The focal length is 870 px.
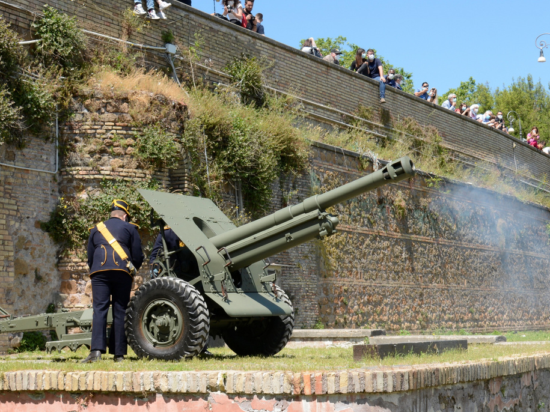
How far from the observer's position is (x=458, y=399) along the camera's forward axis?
6.73 meters

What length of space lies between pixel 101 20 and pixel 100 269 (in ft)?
23.5

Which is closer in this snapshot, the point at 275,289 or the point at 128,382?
the point at 128,382

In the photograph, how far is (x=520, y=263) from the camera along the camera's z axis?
27060 millimetres

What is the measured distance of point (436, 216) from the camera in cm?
2243

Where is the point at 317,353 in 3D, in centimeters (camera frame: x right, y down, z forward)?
(48, 167, 993)

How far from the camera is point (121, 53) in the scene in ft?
48.2

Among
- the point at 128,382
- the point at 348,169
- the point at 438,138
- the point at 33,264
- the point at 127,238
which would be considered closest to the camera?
the point at 128,382

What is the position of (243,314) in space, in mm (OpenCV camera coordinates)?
(-314, 1091, 8855)

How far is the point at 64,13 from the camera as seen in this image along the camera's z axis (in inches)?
544

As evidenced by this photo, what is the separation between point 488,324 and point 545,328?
4611 mm

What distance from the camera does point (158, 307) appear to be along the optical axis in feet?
28.0

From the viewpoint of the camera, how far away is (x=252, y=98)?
17.8 meters

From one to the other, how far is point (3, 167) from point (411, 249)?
11.6m

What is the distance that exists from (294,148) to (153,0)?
152 inches

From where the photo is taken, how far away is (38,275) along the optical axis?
40.7 ft

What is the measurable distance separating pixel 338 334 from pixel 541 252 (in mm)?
16472

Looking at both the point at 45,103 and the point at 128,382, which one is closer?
the point at 128,382

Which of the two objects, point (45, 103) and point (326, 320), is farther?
point (326, 320)

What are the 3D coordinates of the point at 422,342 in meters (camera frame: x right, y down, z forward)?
(1.39, 1.29, 8.26)

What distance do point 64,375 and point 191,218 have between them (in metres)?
3.15

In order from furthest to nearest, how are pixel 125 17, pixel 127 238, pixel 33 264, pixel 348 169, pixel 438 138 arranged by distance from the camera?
pixel 438 138 > pixel 348 169 > pixel 125 17 > pixel 33 264 > pixel 127 238

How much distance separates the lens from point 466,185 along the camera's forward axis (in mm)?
24286
